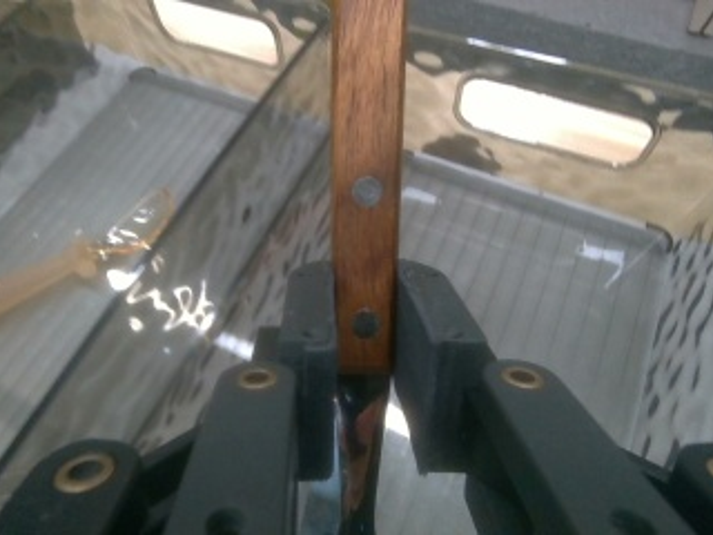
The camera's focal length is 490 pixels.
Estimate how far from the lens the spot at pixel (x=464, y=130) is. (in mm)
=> 250
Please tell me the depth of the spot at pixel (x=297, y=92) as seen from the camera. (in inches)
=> 8.6
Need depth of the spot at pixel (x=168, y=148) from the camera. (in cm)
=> 28.2
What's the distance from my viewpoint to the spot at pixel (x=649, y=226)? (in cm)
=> 24.8
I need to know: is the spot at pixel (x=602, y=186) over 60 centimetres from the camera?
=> Nope
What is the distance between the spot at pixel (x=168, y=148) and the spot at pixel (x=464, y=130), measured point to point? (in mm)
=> 170
